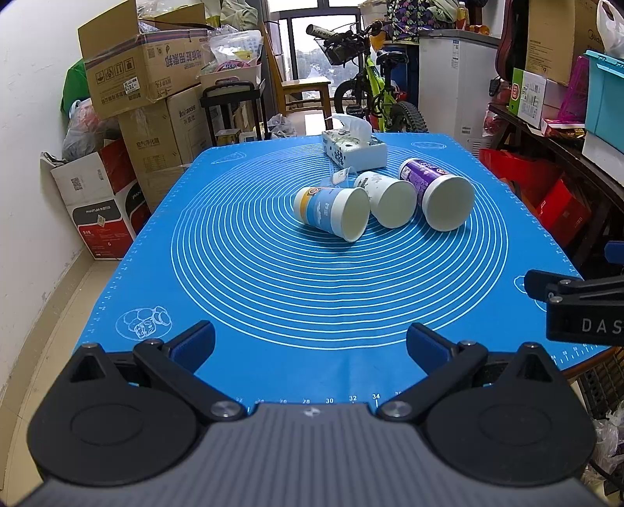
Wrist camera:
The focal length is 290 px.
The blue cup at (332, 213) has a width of 6 centimetres.
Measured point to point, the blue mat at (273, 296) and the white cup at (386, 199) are 19 centimetres apart.
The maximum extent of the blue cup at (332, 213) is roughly 10 centimetres.
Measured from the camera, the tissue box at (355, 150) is 50 centimetres away.
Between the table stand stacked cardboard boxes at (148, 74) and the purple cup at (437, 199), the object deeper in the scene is the table stand stacked cardboard boxes.
